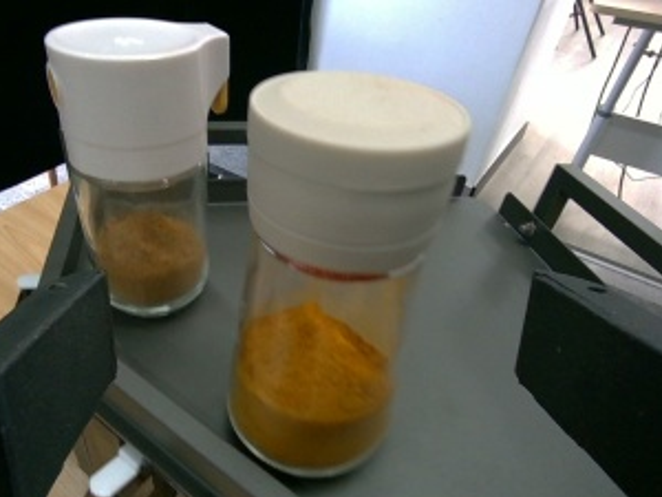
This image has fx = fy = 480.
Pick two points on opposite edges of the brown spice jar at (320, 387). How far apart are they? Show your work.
Real size: about 5.6 cm
Endpoints: (234, 375), (389, 398)
Size in the image = sqrt((389 - 234)^2 + (398 - 375)^2) = 157 px
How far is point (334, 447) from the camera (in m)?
0.169
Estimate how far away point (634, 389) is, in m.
0.070
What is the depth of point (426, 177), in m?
0.109
